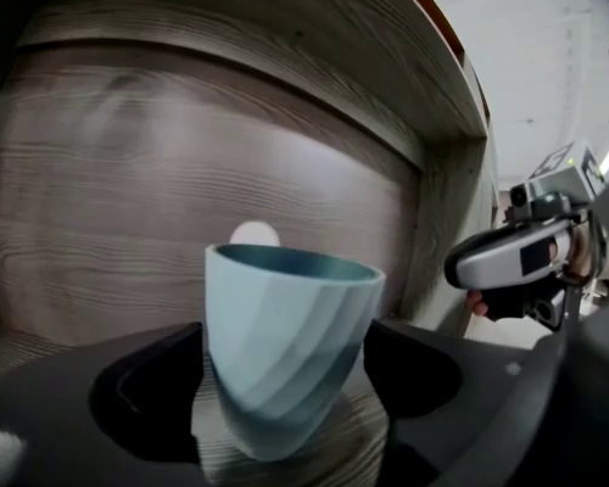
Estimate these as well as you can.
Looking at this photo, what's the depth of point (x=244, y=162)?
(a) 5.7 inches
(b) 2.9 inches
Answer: (a)
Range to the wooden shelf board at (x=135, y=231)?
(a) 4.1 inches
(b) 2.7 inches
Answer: (a)
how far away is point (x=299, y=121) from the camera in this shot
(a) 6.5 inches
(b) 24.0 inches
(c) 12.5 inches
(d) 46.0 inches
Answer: (a)
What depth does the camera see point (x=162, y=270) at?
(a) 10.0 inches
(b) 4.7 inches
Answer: (b)
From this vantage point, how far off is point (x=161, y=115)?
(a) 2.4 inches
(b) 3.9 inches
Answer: (b)
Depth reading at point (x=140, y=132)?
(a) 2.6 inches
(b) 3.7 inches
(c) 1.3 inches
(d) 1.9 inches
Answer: (b)
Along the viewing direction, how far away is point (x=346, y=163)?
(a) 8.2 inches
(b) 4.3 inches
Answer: (a)
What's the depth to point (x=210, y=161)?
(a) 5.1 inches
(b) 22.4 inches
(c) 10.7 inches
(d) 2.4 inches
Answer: (a)
